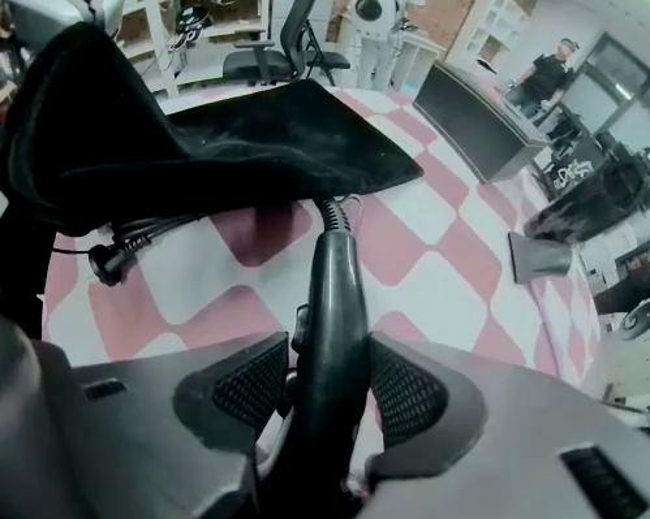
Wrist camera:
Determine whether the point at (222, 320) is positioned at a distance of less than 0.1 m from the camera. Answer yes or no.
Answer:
no
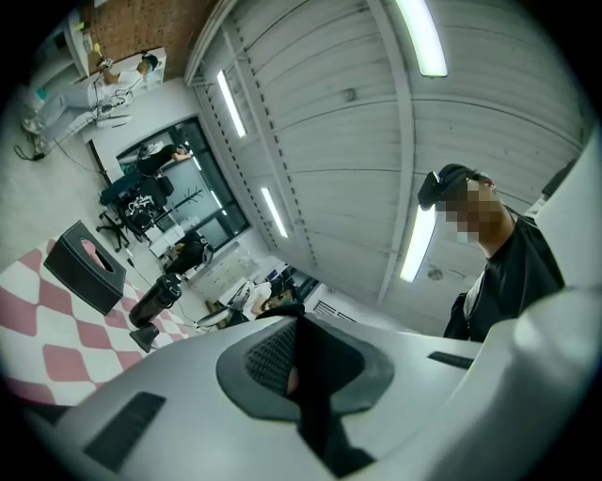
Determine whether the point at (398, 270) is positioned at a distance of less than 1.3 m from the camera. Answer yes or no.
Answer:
no
